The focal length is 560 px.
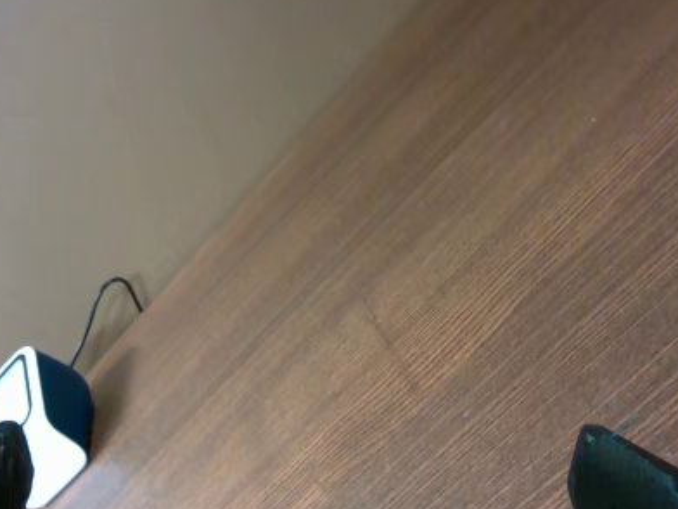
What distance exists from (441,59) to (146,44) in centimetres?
28.4

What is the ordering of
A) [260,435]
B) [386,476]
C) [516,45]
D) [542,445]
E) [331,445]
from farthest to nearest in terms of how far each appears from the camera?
[516,45] → [260,435] → [331,445] → [386,476] → [542,445]

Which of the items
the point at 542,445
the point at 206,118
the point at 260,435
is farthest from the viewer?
the point at 206,118

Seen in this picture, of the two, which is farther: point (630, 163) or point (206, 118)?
point (206, 118)

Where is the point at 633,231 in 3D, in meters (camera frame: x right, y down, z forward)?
(0.133, -0.011, 0.262)

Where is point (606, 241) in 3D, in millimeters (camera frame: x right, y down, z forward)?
(123, -6, 268)

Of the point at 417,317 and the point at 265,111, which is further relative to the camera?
the point at 265,111

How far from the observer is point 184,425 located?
0.421 meters

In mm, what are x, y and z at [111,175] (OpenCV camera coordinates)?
(-238, -82, 568)

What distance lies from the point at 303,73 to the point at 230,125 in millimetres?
95

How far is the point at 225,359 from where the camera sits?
1.431ft

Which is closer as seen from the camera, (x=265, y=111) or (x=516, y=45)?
(x=516, y=45)

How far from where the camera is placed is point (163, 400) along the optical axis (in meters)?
0.464

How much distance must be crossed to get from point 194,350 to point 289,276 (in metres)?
0.113

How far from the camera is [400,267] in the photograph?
0.358 m

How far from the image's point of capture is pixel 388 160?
0.446 metres

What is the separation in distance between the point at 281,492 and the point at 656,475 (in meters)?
0.266

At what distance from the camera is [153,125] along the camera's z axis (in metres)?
0.564

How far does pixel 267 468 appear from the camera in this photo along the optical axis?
330 millimetres

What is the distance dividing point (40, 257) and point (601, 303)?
1.767 feet

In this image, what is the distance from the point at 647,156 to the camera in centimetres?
28.0

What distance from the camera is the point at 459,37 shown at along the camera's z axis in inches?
19.15

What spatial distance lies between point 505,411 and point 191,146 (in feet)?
1.455
